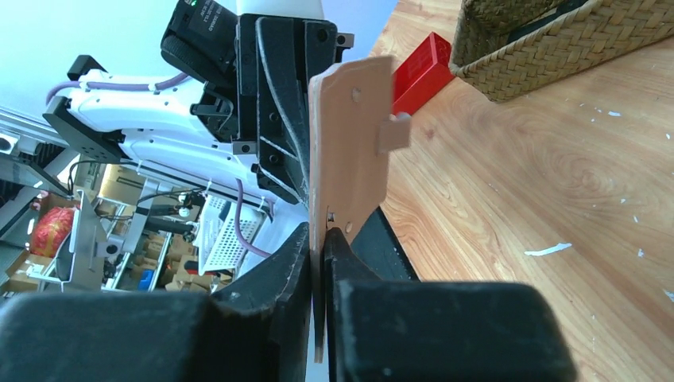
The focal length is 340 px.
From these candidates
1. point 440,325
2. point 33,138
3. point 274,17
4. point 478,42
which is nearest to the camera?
point 440,325

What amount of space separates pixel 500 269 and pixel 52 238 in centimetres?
476.9

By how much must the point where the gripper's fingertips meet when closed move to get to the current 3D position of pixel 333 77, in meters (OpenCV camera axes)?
(0.006, -0.056, -0.034)

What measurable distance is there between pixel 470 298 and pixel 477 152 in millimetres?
337

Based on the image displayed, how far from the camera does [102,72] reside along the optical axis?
0.41 meters

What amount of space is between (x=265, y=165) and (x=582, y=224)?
0.22 m

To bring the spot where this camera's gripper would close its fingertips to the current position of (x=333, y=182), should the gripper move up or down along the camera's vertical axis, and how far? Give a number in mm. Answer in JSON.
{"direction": "up", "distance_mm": 20}

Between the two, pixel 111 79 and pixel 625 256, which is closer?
pixel 625 256

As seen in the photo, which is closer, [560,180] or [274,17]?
[274,17]

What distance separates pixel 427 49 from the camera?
17.45 inches

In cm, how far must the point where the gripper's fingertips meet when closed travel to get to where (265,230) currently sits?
76.6

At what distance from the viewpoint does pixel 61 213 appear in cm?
386.5

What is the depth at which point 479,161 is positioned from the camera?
0.33m

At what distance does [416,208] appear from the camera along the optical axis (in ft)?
1.29

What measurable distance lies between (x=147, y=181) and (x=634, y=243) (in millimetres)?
859

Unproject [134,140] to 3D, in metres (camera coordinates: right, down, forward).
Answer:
(-0.274, -0.067, 0.467)

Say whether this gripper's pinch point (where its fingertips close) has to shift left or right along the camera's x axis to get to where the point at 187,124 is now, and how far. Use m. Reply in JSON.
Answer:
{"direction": "left", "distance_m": 0.159}

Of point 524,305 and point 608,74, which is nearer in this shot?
point 524,305

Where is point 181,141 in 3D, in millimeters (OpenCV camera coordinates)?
(-211, -66, 472)

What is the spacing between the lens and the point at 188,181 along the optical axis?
810 mm

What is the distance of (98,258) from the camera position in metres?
0.80

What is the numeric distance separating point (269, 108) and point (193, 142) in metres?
0.28

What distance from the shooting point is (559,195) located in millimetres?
252

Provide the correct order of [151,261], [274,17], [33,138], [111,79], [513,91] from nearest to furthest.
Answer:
[274,17] < [513,91] < [111,79] < [33,138] < [151,261]

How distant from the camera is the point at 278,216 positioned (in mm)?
833

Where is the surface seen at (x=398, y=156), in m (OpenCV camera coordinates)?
(0.088, -0.044, 0.463)

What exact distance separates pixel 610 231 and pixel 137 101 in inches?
17.70
